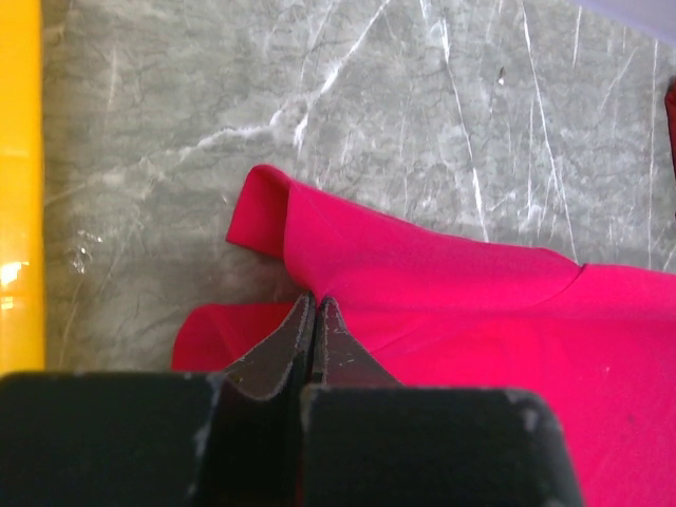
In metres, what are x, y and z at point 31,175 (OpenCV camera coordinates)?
(-0.091, -0.024, 0.122)

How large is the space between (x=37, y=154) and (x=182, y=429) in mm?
129

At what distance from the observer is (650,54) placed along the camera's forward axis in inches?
17.79

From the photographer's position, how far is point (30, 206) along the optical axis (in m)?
0.121

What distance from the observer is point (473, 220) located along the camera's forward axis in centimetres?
30.0

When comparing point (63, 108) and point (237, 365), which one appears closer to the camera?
point (237, 365)

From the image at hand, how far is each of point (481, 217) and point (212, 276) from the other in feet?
0.651

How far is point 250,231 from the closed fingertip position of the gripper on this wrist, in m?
0.082

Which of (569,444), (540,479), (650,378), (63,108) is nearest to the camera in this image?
(540,479)

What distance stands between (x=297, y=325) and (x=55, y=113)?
153 mm

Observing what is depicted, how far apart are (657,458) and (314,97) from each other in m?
0.457

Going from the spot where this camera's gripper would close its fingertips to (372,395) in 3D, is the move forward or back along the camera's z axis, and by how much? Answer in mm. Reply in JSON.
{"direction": "back", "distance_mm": 116}

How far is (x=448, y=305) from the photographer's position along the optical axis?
25.6 centimetres

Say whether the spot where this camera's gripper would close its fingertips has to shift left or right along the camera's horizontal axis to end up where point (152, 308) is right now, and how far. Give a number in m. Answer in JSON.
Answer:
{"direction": "left", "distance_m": 0.080}

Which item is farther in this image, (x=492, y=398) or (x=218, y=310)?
(x=218, y=310)

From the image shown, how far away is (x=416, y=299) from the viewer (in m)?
0.240

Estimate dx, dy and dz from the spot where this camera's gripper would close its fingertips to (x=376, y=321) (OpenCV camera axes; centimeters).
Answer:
(2.8, 1.9, 8.3)

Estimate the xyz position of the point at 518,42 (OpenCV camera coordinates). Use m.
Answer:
(0.151, -0.177, 0.339)

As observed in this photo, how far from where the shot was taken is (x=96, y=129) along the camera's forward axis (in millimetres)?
185

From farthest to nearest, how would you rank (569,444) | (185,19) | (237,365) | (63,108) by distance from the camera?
(569,444), (185,19), (63,108), (237,365)

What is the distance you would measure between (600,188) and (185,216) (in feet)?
1.230

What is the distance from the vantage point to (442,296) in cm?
24.9

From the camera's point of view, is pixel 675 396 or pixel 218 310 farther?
pixel 675 396

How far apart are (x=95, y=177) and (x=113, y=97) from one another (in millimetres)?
39

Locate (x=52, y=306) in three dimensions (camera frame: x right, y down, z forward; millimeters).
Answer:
(-120, 21, 173)

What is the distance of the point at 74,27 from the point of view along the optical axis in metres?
0.183

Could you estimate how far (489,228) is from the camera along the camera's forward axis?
1.011 ft
